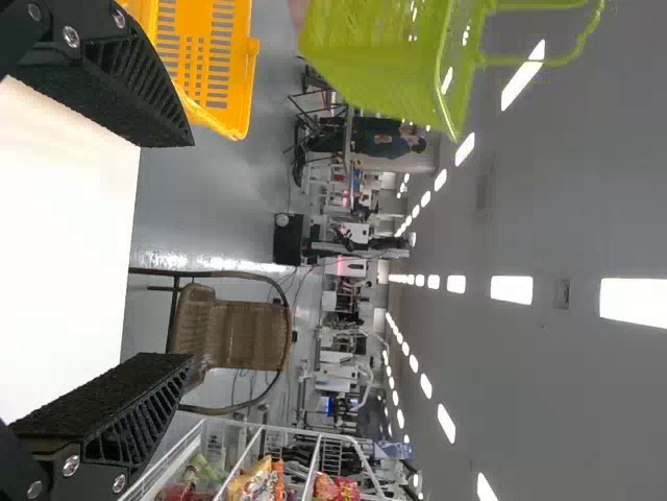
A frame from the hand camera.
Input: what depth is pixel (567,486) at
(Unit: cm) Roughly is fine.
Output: 314
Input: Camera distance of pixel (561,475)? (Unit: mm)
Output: 3233
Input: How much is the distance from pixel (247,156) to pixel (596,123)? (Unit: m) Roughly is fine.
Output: 2.78
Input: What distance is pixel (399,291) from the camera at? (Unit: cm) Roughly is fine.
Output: 897
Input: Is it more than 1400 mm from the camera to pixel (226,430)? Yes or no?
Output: yes
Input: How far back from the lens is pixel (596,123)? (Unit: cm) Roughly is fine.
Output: 312
